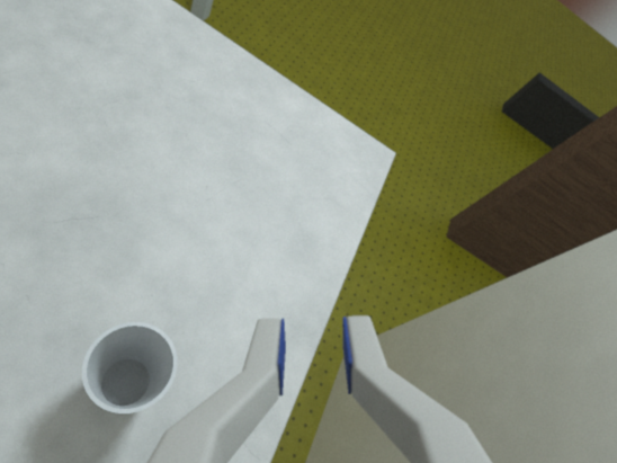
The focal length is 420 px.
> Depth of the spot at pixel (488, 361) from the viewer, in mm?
760mm
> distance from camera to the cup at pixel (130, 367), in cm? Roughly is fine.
40cm
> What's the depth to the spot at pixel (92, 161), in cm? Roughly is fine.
48cm
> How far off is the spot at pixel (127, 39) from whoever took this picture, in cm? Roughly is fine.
58cm
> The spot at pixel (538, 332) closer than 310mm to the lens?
no
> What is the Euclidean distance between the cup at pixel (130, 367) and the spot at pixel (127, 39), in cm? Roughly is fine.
44cm
